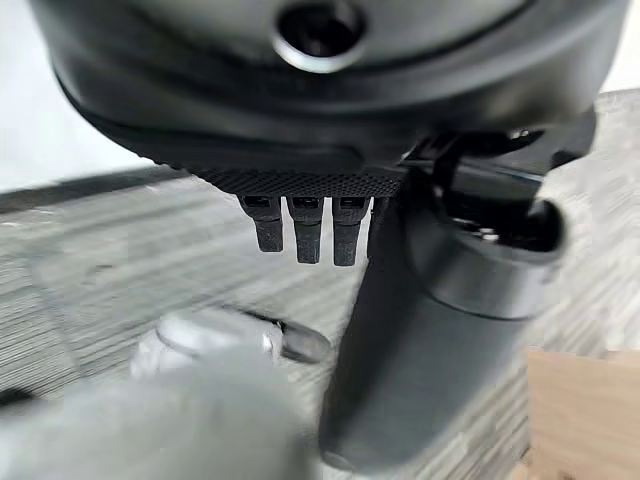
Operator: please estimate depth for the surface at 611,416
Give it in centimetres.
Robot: 81.9 centimetres.
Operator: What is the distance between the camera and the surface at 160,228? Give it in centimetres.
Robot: 53.5 centimetres.
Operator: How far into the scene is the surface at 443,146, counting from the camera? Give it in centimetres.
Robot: 5.7 centimetres.
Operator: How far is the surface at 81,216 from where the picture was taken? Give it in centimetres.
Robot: 48.3 centimetres.
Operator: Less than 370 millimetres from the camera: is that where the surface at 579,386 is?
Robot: Nope.
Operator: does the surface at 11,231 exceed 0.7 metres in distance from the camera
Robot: Nope.
